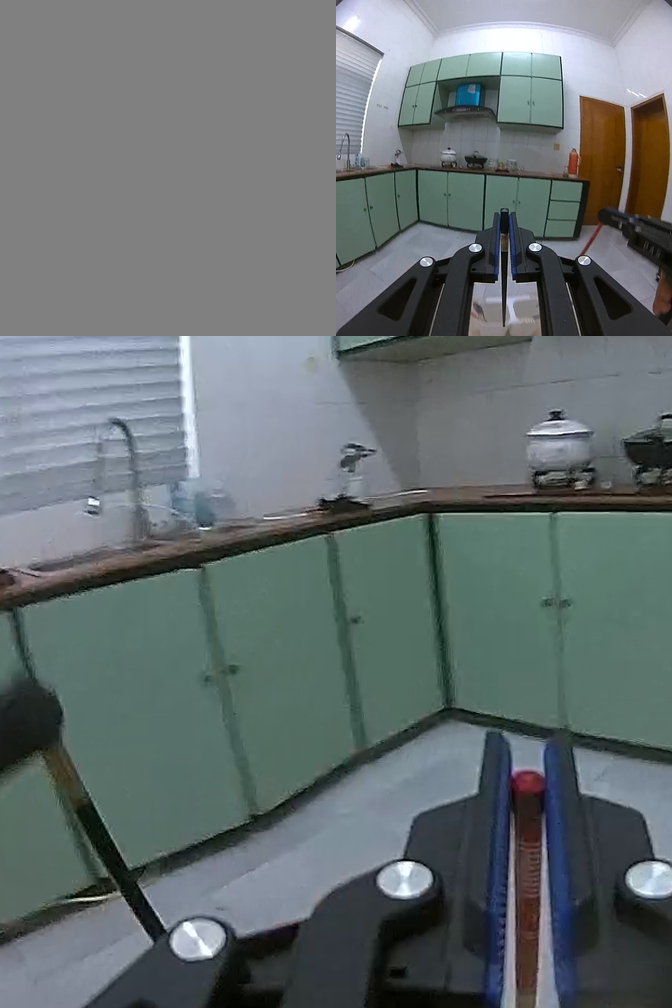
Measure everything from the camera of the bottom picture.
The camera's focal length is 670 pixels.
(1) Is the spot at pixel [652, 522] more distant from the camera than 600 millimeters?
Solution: yes
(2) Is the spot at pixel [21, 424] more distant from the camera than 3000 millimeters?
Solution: no
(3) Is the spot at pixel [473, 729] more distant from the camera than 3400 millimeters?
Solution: no
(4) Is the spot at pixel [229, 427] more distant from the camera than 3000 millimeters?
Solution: no
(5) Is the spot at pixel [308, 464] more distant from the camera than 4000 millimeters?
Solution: no
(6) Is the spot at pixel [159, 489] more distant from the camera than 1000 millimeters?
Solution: yes
